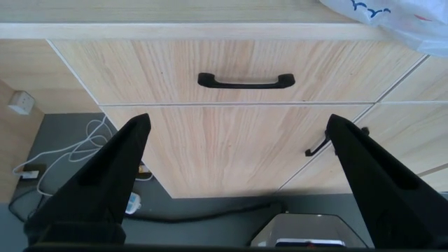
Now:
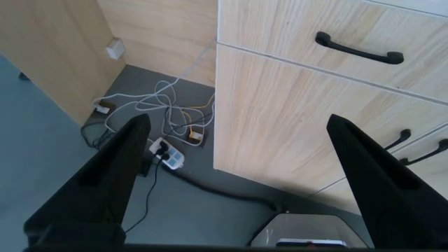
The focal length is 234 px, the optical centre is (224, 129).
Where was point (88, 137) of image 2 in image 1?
[20, 213]
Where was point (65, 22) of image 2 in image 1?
out of view
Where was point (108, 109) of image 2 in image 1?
[37, 172]
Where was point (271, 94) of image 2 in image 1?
[187, 133]
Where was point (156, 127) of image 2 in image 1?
hidden
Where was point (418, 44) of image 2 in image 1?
[302, 64]
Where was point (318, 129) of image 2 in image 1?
[250, 147]
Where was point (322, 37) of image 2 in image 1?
[203, 79]
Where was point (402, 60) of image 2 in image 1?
[293, 82]
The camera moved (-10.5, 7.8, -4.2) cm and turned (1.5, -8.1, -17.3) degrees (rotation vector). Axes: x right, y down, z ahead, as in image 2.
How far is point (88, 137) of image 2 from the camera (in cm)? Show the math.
Match in image 1: (20, 213)
Lens distortion: small
Without the rotation = (20, 213) rotated by (-1.5, 8.1, 17.3) degrees = (57, 157)
Parallax in x = 57 - 88 = -31 px
Pixels from centre = 57 - 224 = -167 px
Depth = (focal length * move right - pixels from centre * move ahead) / parallax = (234 * (-10.5) - (-167) * (-4.2)) / (-31) = (-2457 - 701.4) / (-31) = -3158.4 / (-31) = 101.9 cm
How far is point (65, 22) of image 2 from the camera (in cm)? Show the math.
Match in image 1: out of view, so can't triangulate
Estimated depth ≈ 83.0 cm
